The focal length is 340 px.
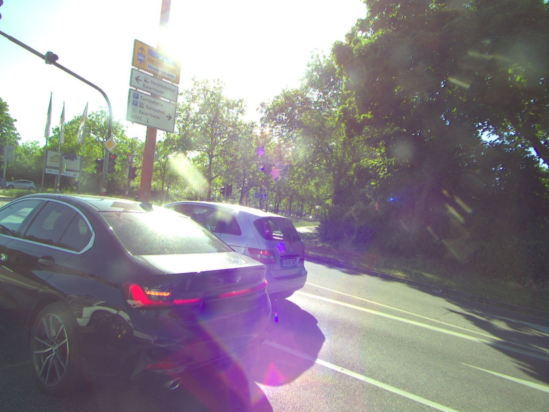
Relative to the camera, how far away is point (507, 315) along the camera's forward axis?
8.04m

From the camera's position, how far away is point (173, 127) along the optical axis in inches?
540

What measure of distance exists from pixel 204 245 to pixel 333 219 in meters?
15.9

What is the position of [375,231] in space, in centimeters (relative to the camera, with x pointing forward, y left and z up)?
(1552, -459, -111)

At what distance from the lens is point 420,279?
34.8 feet

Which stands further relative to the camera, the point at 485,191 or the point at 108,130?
the point at 108,130

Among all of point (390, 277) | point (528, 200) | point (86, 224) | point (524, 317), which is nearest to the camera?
point (86, 224)

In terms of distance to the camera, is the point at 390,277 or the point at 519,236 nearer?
the point at 390,277

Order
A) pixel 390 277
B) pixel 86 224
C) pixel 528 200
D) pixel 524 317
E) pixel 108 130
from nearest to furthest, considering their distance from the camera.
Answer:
pixel 86 224 < pixel 524 317 < pixel 390 277 < pixel 528 200 < pixel 108 130

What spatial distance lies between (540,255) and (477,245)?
1.80 m

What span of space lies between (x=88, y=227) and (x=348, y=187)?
32.3 m

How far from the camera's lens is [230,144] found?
108 ft

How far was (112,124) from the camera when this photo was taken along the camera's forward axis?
39.9 metres

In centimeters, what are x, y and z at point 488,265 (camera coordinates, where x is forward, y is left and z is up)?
(1158, -722, -194)

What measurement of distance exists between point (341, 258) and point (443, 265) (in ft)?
12.0

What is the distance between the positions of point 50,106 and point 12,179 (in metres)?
32.8

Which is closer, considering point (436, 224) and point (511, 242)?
point (511, 242)

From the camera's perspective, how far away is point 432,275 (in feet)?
38.1

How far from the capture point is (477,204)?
49.0ft

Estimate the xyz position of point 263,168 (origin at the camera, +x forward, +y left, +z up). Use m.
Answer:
(32.84, 1.07, 3.45)

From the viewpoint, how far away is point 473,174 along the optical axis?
1526 centimetres

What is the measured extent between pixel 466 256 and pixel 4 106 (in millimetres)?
67397

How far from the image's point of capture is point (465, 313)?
7.51 meters
